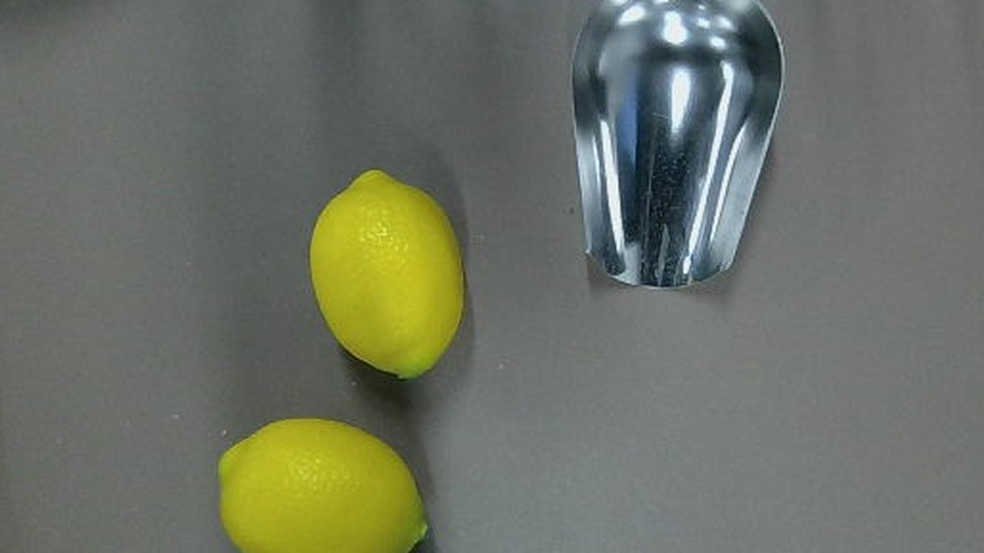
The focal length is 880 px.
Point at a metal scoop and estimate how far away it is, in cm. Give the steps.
Location: (676, 60)
Edges: (577, 44), (780, 44)
Span in the image = 780 - 577 = 203 px
Physical span ≈ 9.2 cm
Depth = focal length · physical span / span in the image = 880 · 9.2 / 203 = 39.9 cm
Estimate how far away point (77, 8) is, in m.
0.429
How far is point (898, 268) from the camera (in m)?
0.439
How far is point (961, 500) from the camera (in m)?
0.434
